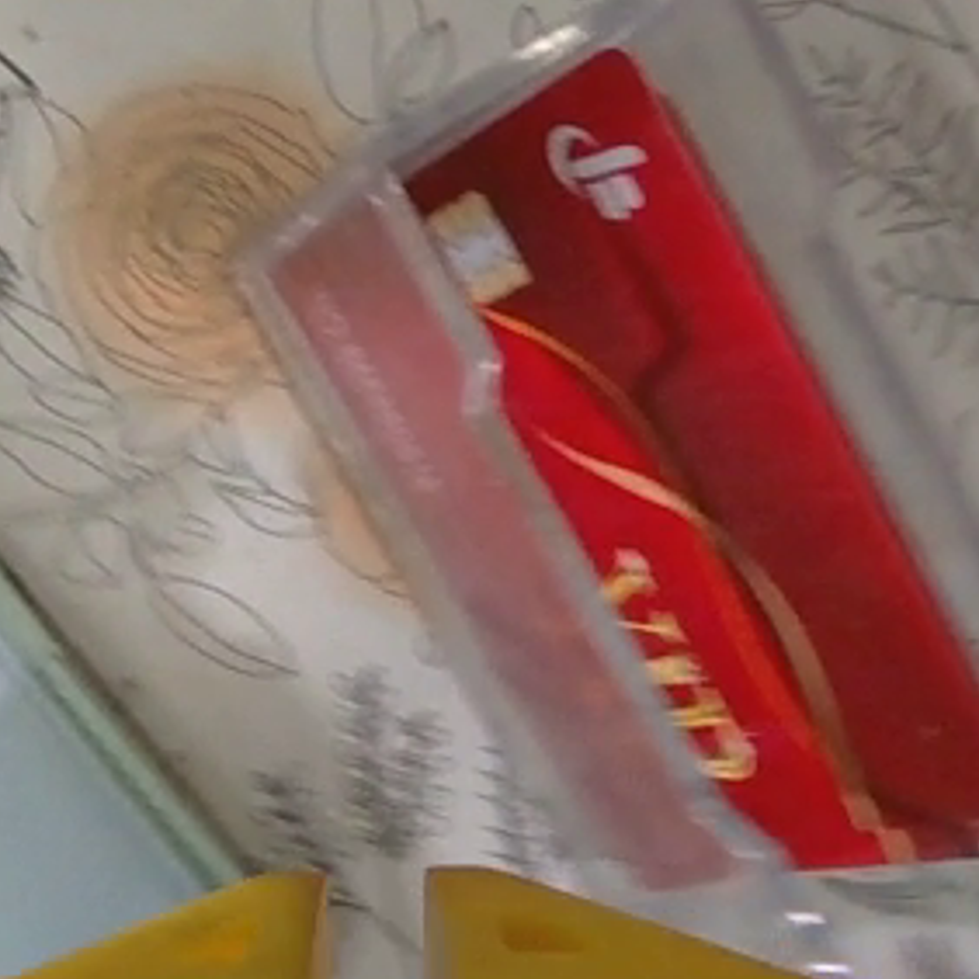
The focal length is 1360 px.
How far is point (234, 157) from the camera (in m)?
0.171
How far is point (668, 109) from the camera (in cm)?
12.4
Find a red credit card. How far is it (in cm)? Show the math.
Pixel: (675, 418)
Edge pixels: (509, 114), (911, 856)
Apparent size = √((911 - 509)² + (856 - 114)²) = 844 px
Real size ≈ 8.9 cm
Depth = focal length × real size / apparent size = 1360 × 8.9 / 844 = 14.3 cm
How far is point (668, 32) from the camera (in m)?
0.122
